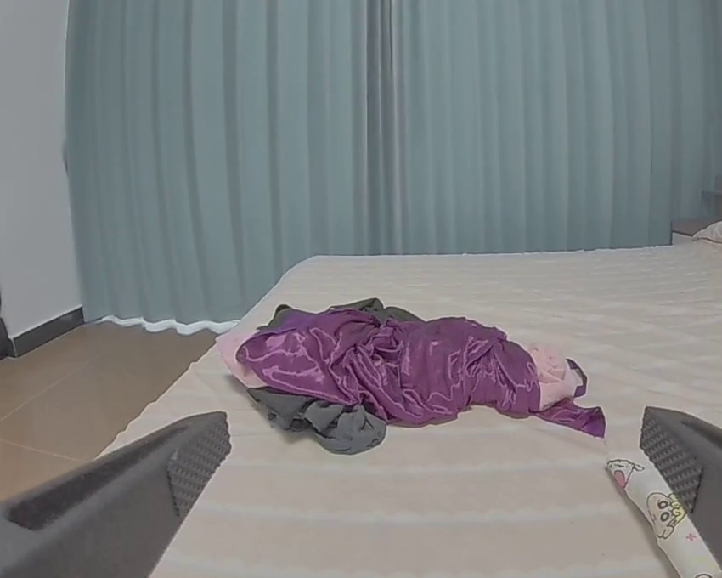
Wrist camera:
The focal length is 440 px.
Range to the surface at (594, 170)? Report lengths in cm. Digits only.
170.8
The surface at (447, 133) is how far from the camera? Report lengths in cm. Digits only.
173.0
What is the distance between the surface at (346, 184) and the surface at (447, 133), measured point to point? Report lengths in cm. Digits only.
48.2
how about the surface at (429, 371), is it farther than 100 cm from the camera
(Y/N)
N
